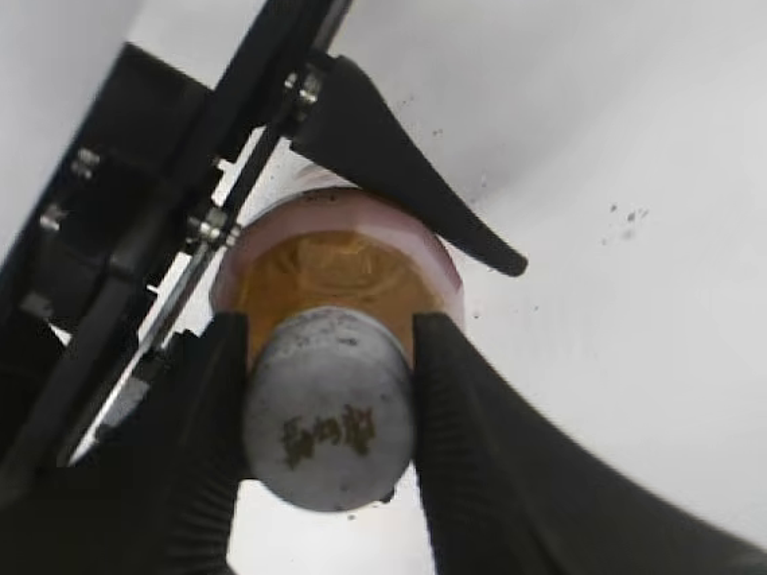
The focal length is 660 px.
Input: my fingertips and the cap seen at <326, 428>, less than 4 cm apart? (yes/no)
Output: Yes
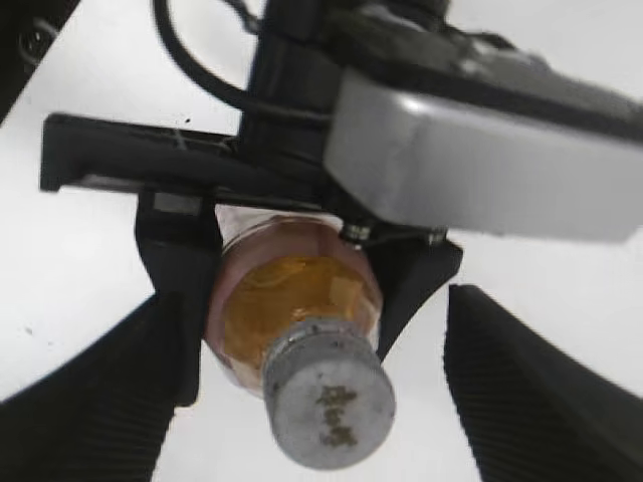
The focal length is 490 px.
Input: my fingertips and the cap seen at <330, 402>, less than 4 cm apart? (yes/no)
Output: Yes
